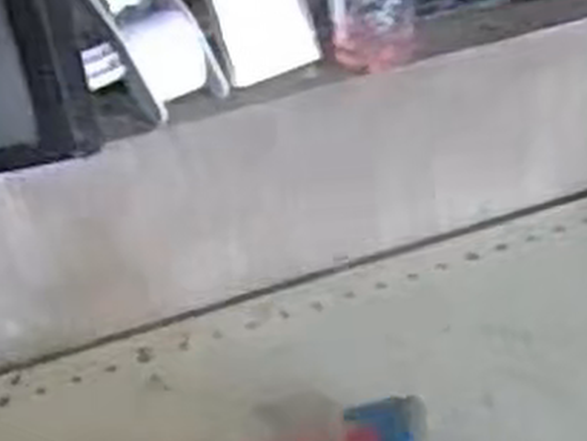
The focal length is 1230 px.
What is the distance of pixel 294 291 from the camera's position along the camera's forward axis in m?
0.924

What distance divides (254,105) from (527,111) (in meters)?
0.215

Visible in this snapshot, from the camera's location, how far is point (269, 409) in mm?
820

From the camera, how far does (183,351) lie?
2.894 ft

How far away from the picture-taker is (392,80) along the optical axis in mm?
865

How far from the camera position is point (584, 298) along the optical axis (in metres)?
0.891

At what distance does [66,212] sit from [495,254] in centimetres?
31.8

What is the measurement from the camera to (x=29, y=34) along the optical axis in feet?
2.303

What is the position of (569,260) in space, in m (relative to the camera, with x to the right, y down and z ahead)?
(0.209, 0.031, 0.916)

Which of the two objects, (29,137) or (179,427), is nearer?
(29,137)

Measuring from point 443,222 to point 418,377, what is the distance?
0.468 feet

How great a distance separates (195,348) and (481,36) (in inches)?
11.94

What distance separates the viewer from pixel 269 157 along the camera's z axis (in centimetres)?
86.7

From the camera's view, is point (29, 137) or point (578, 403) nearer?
point (29, 137)

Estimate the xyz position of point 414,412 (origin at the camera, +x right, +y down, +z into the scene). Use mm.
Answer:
(73, 116, 746)

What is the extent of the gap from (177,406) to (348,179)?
19.9 centimetres

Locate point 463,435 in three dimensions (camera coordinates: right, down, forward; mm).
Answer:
(113, 143, 813)

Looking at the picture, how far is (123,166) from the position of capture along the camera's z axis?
0.832 meters

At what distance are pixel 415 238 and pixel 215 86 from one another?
0.204 metres

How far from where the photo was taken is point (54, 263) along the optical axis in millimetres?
864

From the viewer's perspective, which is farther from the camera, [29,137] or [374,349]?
[374,349]
